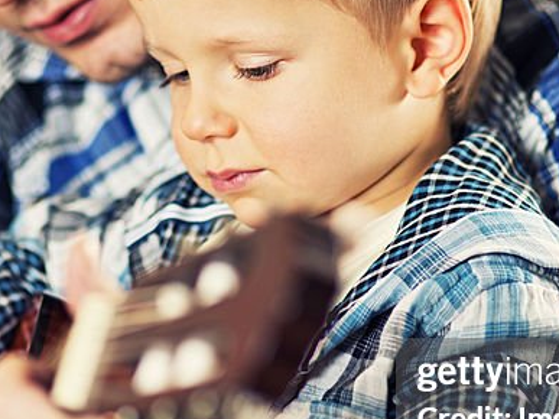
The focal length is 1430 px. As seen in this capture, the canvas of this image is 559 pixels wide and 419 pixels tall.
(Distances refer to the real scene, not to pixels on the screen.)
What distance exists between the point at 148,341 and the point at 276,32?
272mm

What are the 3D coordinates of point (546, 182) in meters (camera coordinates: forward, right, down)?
(0.86, 0.16, -0.02)

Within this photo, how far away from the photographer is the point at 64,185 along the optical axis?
1.10 meters

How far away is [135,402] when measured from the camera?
511mm

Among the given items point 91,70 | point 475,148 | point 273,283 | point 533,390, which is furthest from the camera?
point 91,70

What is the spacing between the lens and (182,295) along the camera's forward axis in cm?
53

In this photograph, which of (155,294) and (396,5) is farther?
(396,5)

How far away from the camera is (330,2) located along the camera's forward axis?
76 cm

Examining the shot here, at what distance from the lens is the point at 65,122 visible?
44.0 inches

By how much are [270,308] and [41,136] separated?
0.65 metres

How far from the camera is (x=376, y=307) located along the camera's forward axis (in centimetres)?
74

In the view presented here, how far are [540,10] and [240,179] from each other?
0.84 ft

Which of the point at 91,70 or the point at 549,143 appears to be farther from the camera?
the point at 91,70

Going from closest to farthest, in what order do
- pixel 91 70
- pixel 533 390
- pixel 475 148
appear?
pixel 533 390, pixel 475 148, pixel 91 70

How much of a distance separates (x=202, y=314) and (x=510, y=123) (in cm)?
42

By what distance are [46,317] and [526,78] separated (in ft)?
1.18

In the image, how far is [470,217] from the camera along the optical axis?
739 millimetres

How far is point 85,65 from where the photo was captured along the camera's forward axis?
104cm

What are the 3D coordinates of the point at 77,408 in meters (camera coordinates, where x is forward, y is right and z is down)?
(0.50, -0.07, 0.07)

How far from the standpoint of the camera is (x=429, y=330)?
2.35ft

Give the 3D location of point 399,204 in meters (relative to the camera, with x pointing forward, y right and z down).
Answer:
(0.82, 0.07, 0.00)

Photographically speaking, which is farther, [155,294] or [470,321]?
[470,321]

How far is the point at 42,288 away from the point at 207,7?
322 mm
